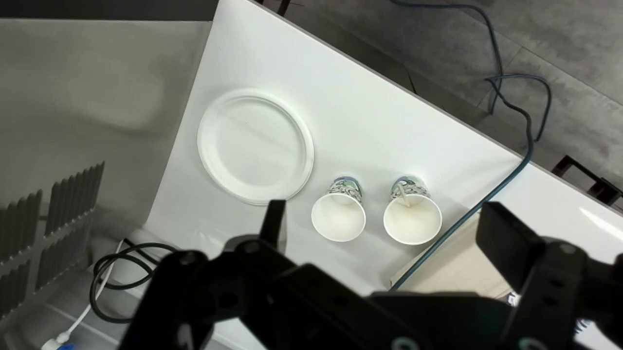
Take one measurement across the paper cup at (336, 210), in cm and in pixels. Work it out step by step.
Physical span ≈ 10.4 cm
Endpoints: (332, 183), (342, 241)
Span in pixels = √((342 − 332)² + (241 − 183)²) = 59 px
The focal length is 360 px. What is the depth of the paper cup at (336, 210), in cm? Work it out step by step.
Distance from the camera = focal length × physical span / span in pixels = 360 × 10.4 / 59 = 63.5 cm
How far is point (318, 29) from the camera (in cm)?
116.1
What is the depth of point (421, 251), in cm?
67.7
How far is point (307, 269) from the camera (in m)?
0.10
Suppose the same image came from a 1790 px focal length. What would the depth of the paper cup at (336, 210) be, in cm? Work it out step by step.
Distance from the camera = focal length × physical span / span in pixels = 1790 × 10.4 / 59 = 315.5 cm
